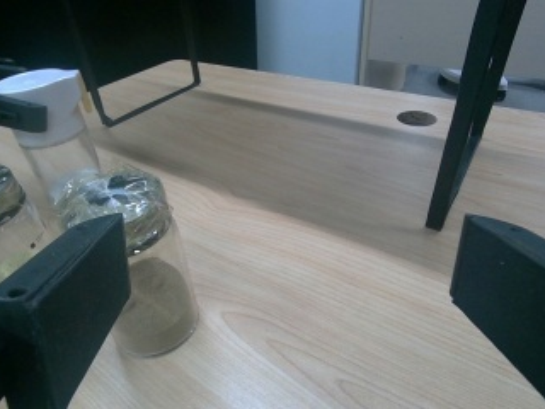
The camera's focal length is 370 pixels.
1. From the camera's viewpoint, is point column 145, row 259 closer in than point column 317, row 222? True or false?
true
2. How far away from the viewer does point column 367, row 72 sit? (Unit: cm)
183.5
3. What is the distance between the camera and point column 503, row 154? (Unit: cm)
37.3
